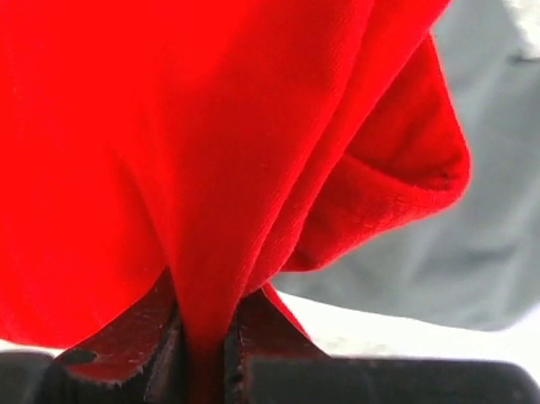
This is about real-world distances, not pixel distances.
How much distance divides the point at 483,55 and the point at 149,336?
0.885 feet

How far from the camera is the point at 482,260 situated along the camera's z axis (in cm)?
33.1

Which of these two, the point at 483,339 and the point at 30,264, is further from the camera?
the point at 483,339

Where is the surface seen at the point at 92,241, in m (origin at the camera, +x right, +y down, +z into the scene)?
(-0.057, 0.013, 0.160)

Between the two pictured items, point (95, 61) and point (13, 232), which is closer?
point (95, 61)

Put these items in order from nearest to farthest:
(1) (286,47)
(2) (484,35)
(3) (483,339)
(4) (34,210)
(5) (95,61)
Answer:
(1) (286,47)
(5) (95,61)
(4) (34,210)
(2) (484,35)
(3) (483,339)

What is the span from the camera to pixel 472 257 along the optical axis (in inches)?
12.83

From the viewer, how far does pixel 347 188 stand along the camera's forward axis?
0.154m

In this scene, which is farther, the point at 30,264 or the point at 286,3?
the point at 30,264

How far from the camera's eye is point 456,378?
0.112 ft

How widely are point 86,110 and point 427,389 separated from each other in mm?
137

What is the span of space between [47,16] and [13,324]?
109mm

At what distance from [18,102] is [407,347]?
1.081 feet

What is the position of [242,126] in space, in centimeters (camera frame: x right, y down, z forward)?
(-0.6, -1.7, 11.7)

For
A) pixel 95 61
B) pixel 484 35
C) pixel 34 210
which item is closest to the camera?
pixel 95 61

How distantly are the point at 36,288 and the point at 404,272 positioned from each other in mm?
200

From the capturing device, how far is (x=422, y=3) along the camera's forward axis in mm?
139

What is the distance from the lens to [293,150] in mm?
119

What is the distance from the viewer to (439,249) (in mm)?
308

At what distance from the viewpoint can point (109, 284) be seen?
0.162m

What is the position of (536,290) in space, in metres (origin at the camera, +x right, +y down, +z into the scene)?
(0.183, 0.061, 0.365)

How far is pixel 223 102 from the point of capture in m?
0.118

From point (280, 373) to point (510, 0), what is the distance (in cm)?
36.4
